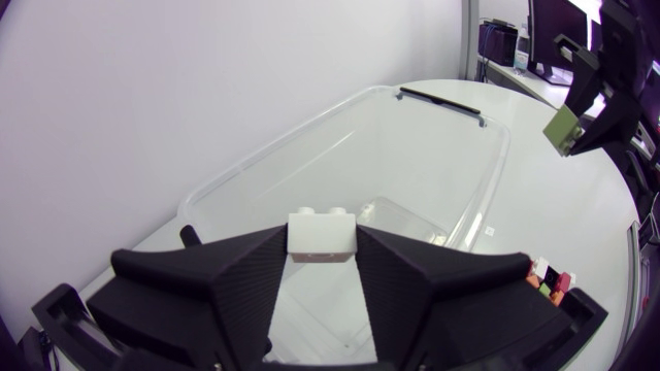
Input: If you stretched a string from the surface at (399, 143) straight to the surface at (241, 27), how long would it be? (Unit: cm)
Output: approx 36.6 cm
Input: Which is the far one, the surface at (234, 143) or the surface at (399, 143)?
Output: The surface at (234, 143), it's more distant.
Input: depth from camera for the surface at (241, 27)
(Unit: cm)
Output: That's 38.2 cm.
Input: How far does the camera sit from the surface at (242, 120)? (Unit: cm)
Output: Looks like 46.7 cm.
